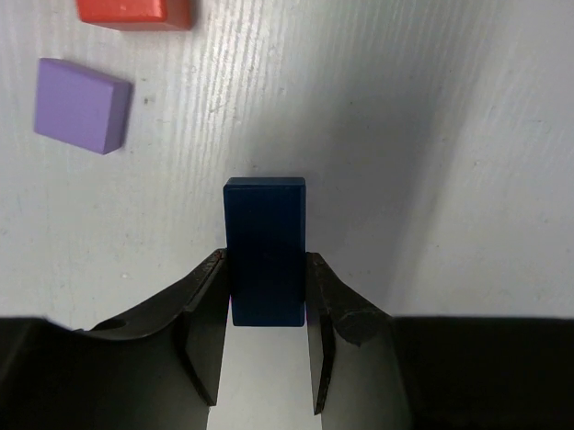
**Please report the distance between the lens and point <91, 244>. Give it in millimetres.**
It's 179 mm away.

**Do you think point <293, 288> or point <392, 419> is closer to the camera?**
Point <392, 419> is closer.

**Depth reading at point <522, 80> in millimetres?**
Roughly 147 mm.

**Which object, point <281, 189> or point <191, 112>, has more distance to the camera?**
Point <191, 112>.

